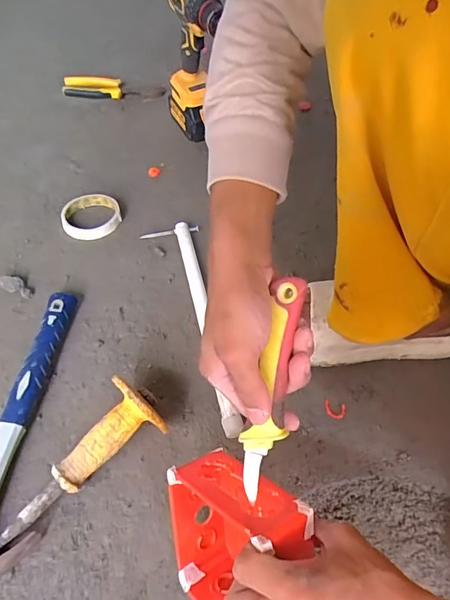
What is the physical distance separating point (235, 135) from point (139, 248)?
0.382 metres

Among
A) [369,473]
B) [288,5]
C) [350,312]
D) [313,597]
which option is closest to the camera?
[313,597]

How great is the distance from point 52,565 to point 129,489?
97mm

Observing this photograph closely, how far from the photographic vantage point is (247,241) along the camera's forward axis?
305 mm

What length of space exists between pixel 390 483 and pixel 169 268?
0.402 m

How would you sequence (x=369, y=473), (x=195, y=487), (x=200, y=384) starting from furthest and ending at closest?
(x=200, y=384) → (x=369, y=473) → (x=195, y=487)

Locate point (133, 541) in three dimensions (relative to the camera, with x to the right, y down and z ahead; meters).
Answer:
(-0.094, 0.248, 0.432)

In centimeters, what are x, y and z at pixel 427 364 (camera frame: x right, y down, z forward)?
(25.9, 8.2, 53.7)

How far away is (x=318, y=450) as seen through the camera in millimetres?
486

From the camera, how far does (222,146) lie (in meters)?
0.317

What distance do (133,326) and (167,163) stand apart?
1.176ft

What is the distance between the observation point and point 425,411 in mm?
504

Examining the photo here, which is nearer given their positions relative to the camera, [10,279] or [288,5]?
[288,5]

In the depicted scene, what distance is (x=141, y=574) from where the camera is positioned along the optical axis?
1.364 ft

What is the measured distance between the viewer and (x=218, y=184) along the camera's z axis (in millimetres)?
308

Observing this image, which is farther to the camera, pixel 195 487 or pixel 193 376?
pixel 193 376

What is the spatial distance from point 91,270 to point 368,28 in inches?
20.31

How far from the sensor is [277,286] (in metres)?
0.300

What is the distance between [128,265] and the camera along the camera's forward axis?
643 mm

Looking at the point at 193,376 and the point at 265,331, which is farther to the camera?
the point at 193,376

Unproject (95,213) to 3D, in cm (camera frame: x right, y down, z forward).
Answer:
(-21.9, -14.6, 71.3)

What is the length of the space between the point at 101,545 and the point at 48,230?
47.1 centimetres

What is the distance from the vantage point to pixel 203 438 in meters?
0.499
